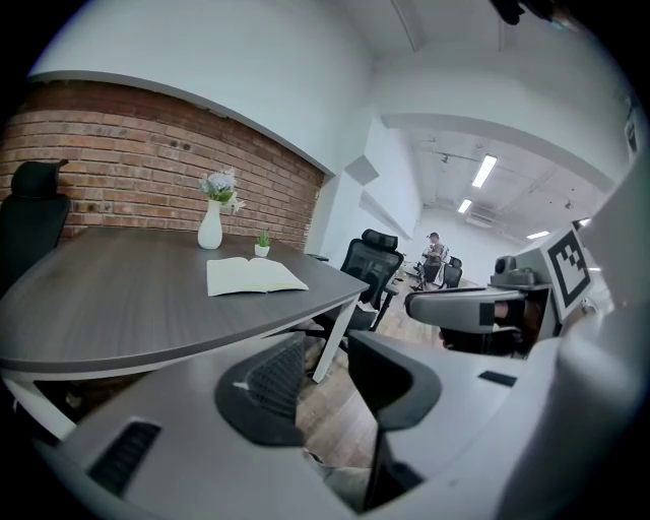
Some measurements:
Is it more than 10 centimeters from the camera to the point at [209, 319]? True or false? True.
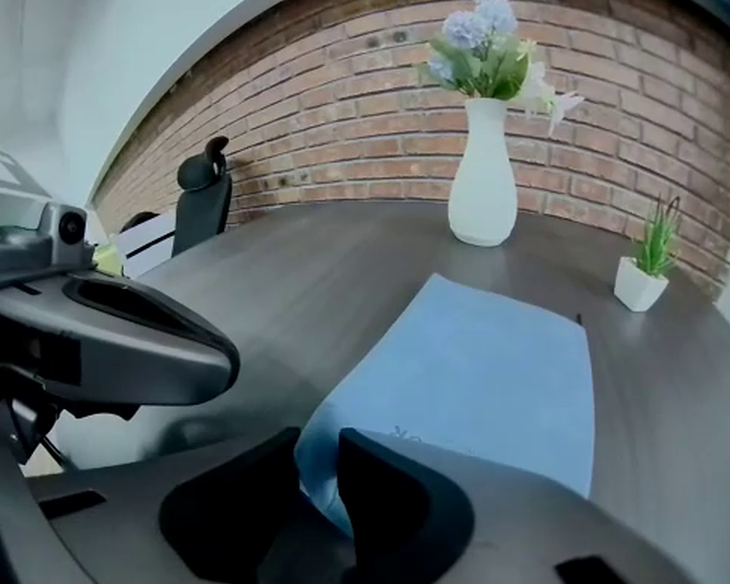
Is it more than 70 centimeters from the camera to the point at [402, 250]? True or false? False.
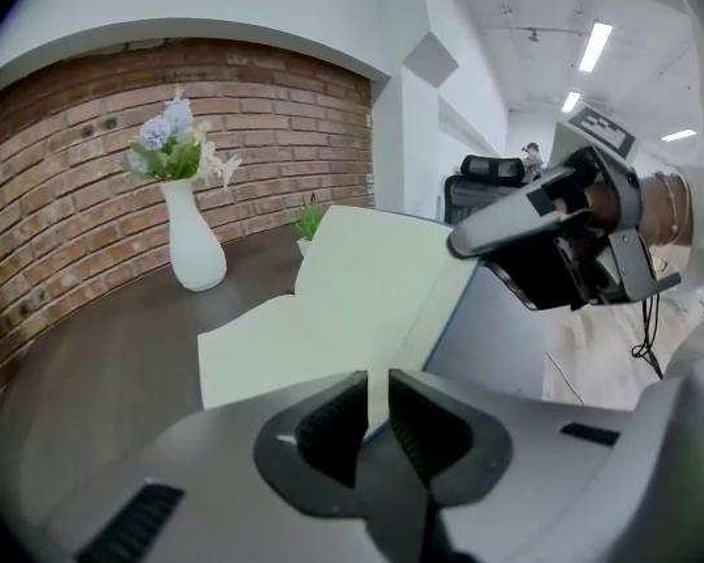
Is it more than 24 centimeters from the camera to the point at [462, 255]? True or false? False.
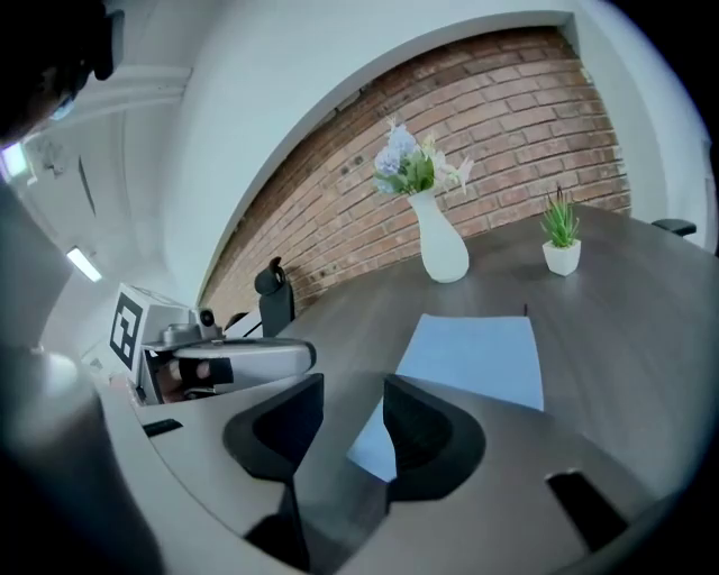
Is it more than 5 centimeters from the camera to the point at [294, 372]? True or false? True.
